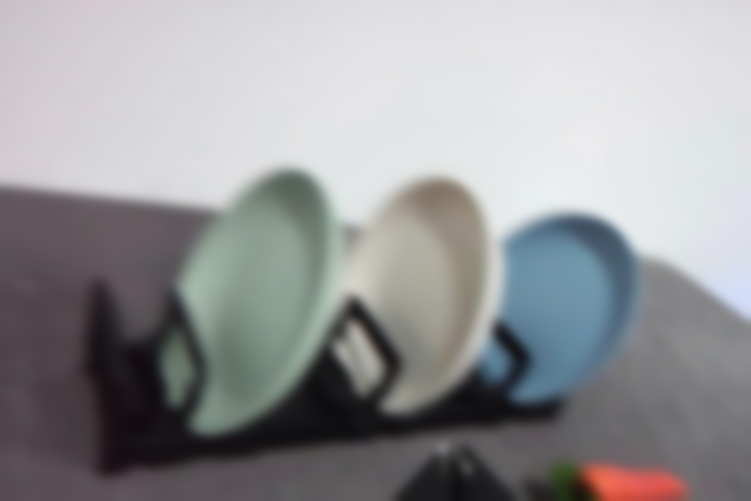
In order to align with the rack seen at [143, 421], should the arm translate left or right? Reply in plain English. To center on the rack seen at [143, 421], the arm must translate left.
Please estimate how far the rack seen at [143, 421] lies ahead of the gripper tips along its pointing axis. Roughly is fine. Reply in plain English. The forward offset of the rack seen at [143, 421] from the gripper's fingertips along the tool axis is 0.29 meters.
